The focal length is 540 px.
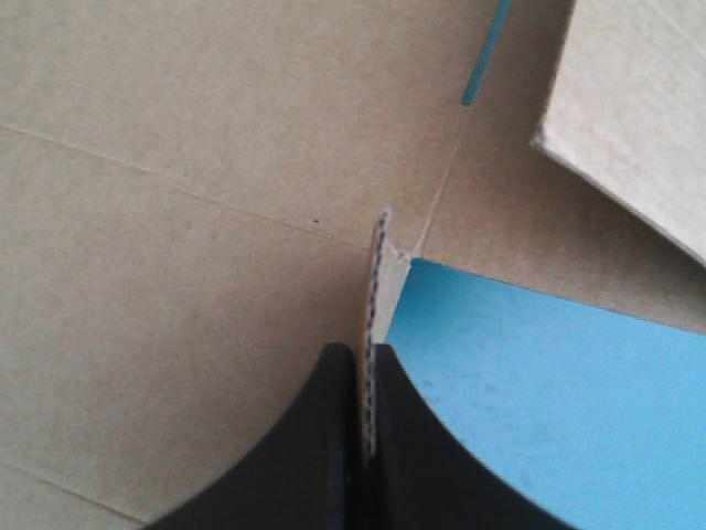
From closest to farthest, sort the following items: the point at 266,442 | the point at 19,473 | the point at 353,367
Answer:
the point at 266,442 → the point at 353,367 → the point at 19,473

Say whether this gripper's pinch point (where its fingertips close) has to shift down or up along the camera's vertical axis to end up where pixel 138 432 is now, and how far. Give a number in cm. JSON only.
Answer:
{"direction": "down", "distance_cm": 4.9}

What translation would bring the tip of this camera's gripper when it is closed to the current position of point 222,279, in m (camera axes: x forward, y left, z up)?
(0.127, 0.060, 0.014)

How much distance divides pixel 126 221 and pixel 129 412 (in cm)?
8.4

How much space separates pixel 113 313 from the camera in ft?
0.788

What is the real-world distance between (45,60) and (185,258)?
11.8 centimetres

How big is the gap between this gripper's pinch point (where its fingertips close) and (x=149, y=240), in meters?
0.161

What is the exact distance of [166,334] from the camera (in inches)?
9.49

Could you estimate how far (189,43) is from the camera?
0.277 meters

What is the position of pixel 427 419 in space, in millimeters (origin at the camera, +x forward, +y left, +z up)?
(88, -12, -29)

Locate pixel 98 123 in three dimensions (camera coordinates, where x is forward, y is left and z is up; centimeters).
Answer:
(25.9, 11.9, 5.5)

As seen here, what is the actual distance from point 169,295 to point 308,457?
18.5cm

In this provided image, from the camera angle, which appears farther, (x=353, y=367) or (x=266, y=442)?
(x=353, y=367)

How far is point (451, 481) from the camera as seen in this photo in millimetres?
70

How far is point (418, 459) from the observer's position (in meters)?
0.076

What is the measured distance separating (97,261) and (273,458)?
0.652 ft

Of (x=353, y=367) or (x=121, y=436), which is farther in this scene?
(x=121, y=436)

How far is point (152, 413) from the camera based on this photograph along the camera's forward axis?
0.764 feet

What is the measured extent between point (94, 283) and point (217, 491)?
201 millimetres

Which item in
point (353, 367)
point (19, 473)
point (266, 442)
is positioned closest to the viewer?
point (266, 442)

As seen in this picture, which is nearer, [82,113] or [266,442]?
[266,442]

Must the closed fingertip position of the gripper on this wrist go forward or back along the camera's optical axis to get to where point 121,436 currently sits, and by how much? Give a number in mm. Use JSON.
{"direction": "forward", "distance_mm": 107}

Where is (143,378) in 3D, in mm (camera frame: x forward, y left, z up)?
(236, 89, -60)

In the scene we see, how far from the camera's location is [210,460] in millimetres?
232

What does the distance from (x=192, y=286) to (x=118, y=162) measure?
0.225 ft

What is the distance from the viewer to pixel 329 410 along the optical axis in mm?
89

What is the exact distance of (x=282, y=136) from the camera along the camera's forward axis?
0.267 meters
